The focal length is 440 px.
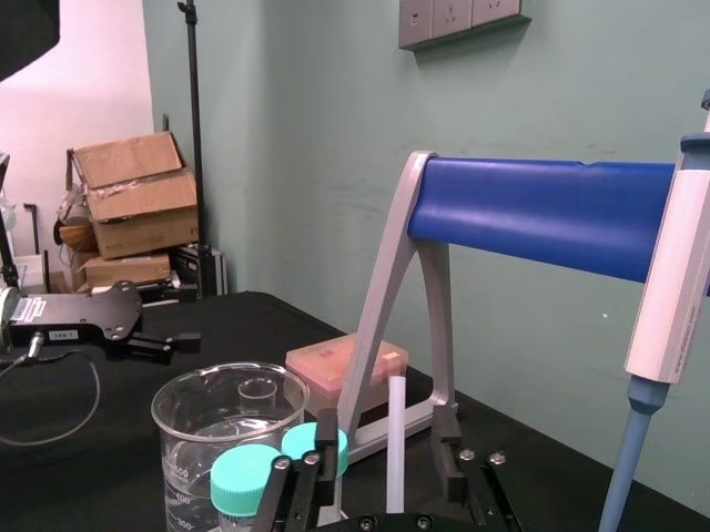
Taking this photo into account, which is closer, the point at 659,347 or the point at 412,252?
the point at 659,347

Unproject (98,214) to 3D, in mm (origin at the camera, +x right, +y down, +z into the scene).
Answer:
(-965, -217, 1600)

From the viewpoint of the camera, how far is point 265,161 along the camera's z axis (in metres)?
1.423

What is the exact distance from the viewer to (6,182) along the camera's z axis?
83.14 inches

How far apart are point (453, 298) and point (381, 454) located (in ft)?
1.635

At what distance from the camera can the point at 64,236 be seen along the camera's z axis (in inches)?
76.55

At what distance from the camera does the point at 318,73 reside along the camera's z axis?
3.684 feet

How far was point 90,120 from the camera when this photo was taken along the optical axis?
2260 millimetres

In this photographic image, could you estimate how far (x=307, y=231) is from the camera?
1.274 metres

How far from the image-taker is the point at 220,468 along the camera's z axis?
20.0 cm

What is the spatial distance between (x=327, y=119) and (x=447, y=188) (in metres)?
0.856

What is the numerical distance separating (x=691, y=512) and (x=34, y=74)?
277.3 cm

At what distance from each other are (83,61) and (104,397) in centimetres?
237.1

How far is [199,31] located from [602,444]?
6.261 feet

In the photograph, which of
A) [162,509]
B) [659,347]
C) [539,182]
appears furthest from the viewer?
[162,509]

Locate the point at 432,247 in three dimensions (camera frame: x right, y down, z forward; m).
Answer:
(0.066, -0.023, 0.396)

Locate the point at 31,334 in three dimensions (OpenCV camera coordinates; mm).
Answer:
(-274, 51, 362)

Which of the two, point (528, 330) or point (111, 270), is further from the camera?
point (111, 270)

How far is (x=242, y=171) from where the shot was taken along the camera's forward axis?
157.4 cm

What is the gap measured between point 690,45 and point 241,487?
0.665 meters

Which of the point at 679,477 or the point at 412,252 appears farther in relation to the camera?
the point at 679,477

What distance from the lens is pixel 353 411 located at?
0.374 m

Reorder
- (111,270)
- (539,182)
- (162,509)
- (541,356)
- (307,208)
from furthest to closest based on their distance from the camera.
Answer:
(111,270), (307,208), (541,356), (162,509), (539,182)
